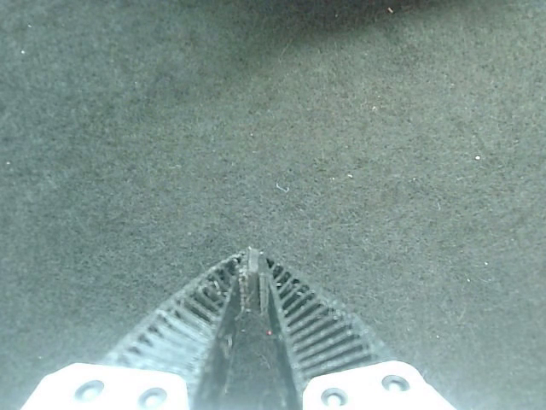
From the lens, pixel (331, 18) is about 0.156 m away.
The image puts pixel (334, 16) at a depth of 0.156 m.
